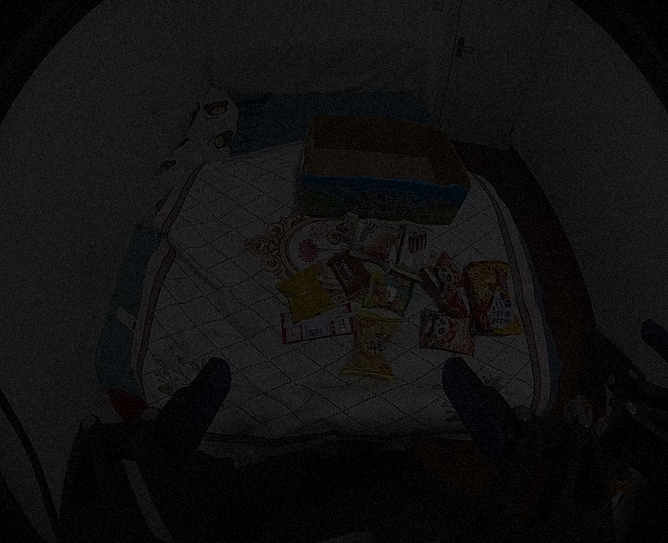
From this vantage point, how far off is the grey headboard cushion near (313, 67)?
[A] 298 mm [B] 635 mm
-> B
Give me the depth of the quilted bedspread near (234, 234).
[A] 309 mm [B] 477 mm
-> A
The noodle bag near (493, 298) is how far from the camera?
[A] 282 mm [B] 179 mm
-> A
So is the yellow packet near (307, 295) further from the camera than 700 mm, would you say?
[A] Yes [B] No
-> B
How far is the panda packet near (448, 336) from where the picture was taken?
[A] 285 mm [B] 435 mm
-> A
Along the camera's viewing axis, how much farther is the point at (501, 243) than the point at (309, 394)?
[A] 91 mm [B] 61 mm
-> B
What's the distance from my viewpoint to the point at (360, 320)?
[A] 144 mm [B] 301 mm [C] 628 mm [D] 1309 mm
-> B
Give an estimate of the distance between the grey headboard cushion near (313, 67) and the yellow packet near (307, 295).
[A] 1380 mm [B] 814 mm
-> B
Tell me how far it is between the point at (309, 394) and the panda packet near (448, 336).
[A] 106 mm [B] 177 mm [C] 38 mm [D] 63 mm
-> B
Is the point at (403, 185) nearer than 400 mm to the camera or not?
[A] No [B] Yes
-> B
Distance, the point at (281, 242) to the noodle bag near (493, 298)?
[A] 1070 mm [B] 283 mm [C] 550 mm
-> B
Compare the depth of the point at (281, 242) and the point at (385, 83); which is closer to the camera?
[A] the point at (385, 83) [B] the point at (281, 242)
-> B
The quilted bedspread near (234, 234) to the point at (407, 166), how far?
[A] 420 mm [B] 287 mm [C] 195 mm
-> B
